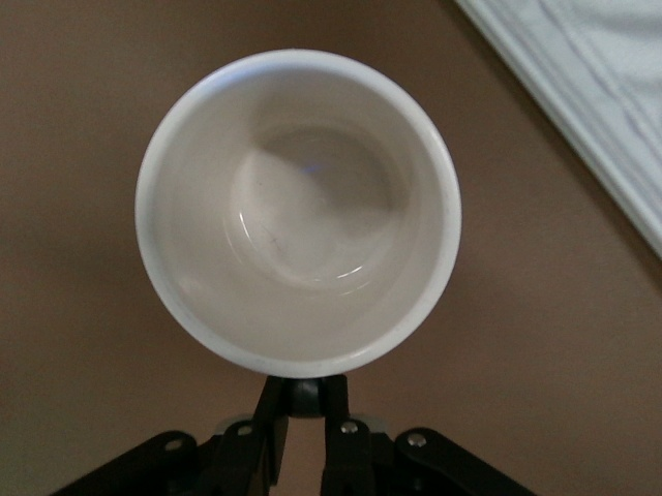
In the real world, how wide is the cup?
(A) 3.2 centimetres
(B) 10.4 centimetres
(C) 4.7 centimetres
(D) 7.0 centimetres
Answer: (B)
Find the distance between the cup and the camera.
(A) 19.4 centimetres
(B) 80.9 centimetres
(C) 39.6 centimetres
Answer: (A)
